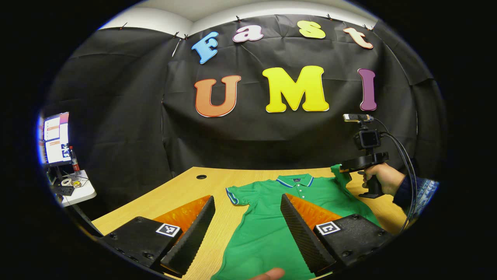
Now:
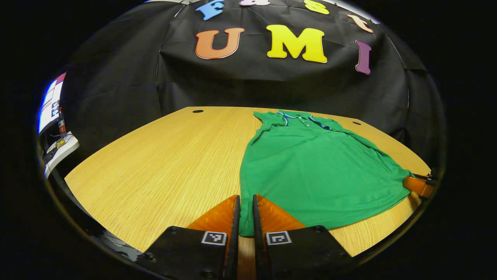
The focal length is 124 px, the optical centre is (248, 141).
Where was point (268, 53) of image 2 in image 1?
[267, 108]
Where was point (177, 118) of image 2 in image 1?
[182, 183]
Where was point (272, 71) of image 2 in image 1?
[272, 130]
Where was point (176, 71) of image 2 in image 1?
[180, 127]
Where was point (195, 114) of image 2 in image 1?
[199, 182]
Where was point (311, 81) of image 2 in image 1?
[314, 135]
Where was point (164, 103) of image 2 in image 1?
[172, 160]
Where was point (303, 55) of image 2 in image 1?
[303, 105]
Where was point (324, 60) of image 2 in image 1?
[326, 107]
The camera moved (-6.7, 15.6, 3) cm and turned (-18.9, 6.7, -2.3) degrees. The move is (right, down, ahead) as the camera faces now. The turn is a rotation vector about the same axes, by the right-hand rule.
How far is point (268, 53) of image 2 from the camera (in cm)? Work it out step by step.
Same point in image 1: (267, 108)
Lens distortion: too large to triangulate
Estimated depth ≈ 50.9 cm
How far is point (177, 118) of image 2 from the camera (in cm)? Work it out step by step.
Same point in image 1: (182, 183)
Lens distortion: too large to triangulate
Estimated depth ≈ 46.5 cm
